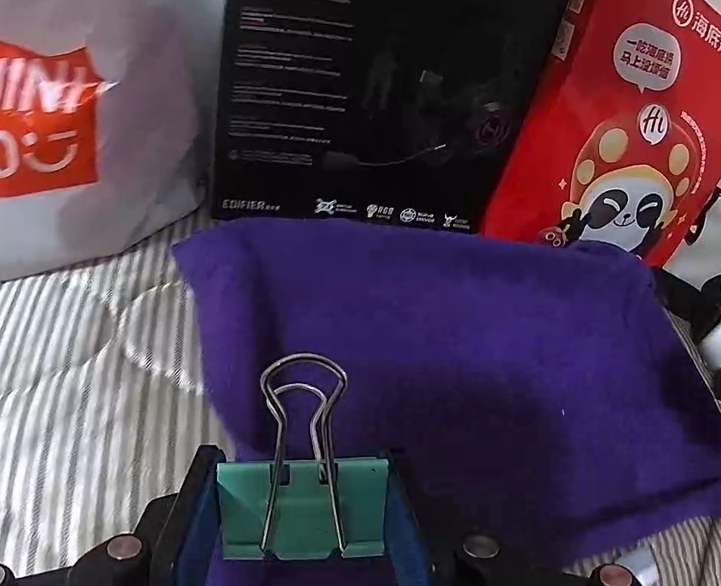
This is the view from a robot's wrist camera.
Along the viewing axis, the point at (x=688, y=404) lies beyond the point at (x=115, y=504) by 11.3 cm.
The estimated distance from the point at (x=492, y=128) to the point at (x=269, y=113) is 15.1 cm.
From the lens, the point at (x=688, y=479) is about 24.8 cm away.
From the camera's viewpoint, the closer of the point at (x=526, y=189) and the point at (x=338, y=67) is the point at (x=338, y=67).
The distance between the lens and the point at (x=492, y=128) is 30.3 cm.
